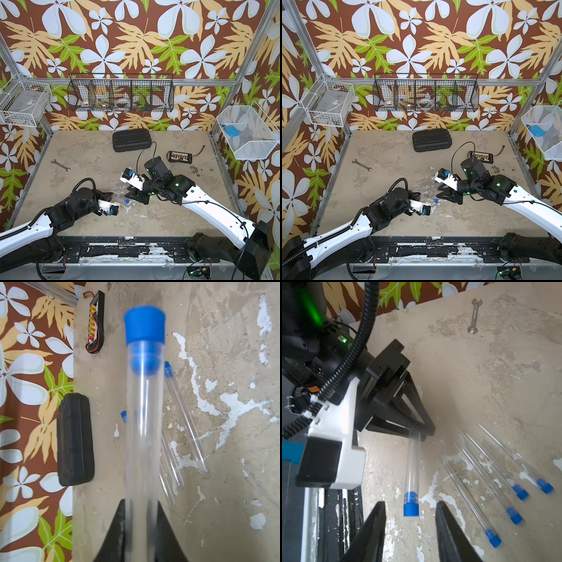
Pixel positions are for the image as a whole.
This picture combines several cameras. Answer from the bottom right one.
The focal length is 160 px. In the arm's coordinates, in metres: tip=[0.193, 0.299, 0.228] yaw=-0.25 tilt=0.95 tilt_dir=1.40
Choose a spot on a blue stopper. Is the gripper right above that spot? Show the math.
Blue stopper: pixel (514, 515)
Where the gripper would land: (417, 511)
Error right in the picture: about 0.151 m
Error up in the picture: about -0.005 m
Picture right, in the arm's axes = (cos(yaw), sin(yaw)) = (cos(-0.25), sin(-0.25)) = (0.969, -0.247)
Picture up, in the arm's axes = (-sin(yaw), cos(yaw)) = (0.247, 0.969)
Move = error right * picture right + error up * picture up = 0.151 * (0.969, -0.247) + (-0.005) * (0.247, 0.969) = (0.145, -0.042) m
Goal = tip + move = (0.193, 0.299) + (0.145, -0.042) = (0.338, 0.257) m
Distance to move = sqrt(0.145^2 + (-0.042)^2) = 0.151 m
Lined up (within 0.02 m)? 0.151 >= 0.02, so no
